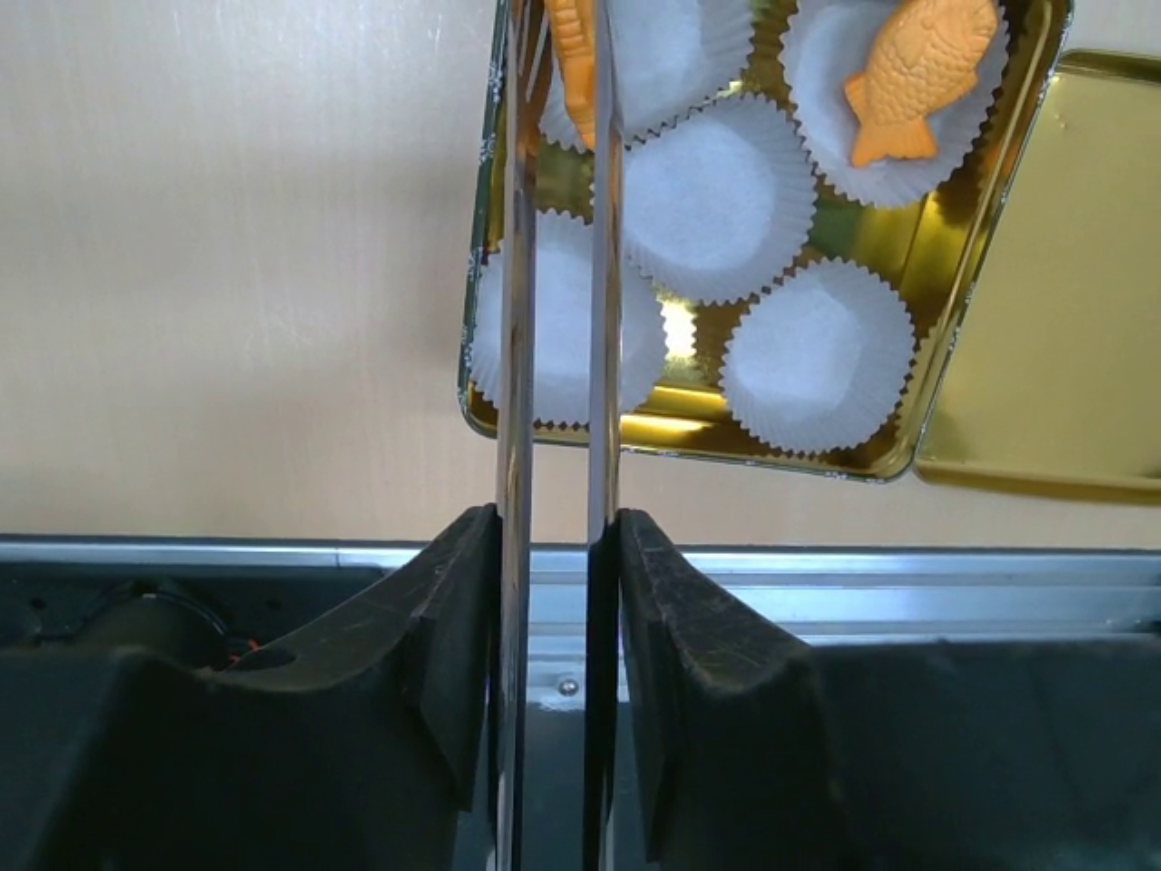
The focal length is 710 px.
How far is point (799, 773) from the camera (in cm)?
3.2
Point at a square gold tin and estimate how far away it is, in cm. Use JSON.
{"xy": [681, 416], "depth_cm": 27.7}
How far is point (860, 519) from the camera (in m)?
0.337
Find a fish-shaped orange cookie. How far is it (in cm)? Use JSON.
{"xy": [917, 73], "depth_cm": 22.9}
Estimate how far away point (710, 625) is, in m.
0.085
